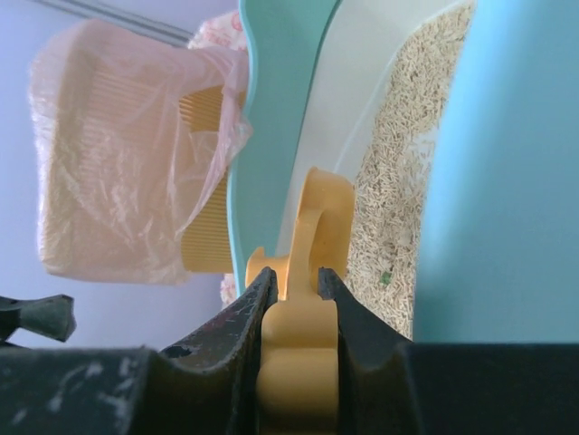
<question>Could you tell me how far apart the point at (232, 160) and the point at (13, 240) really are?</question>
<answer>That's roughly 27.0in.</answer>
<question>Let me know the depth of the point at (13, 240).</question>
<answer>The camera is 31.6in from the point at (13, 240).</answer>
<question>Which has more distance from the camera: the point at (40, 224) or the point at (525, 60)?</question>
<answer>The farther one is the point at (40, 224).</answer>
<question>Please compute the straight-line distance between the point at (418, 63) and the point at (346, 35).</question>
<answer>Somewhere around 2.9in.</answer>
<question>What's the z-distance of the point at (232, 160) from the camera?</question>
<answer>Its depth is about 13.6in.</answer>
